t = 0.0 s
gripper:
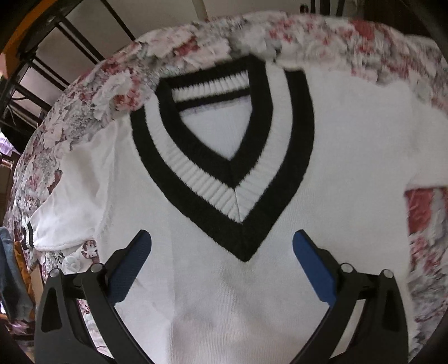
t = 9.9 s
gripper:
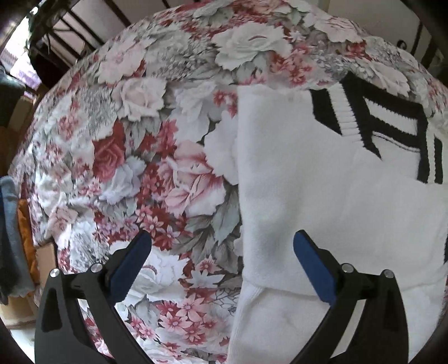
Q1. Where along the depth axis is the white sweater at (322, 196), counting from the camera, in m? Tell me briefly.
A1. Estimated at 0.12 meters.

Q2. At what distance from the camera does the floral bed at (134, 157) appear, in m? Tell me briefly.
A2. Roughly 0.17 meters from the viewpoint.

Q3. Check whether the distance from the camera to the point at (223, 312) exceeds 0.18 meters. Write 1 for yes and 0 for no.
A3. 0

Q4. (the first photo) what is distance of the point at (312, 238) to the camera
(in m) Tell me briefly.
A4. Estimated at 0.13 meters.

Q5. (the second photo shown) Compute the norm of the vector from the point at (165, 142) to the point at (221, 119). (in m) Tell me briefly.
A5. Best guess: 0.06 meters.

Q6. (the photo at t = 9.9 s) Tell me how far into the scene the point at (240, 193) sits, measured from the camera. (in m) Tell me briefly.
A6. I'd say 0.13 meters.

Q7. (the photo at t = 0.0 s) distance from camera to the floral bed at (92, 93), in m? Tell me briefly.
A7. I'd say 0.23 meters.

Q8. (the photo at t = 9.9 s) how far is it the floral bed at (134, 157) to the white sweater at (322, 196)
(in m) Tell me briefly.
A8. About 0.19 meters.

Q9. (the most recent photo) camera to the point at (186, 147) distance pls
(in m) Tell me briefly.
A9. 0.16 meters or so.

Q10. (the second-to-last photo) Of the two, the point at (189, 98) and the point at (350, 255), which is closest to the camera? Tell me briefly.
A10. Should be the point at (350, 255).

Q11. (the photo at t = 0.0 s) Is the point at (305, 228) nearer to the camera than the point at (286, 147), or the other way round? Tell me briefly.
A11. I'd say the point at (305, 228).

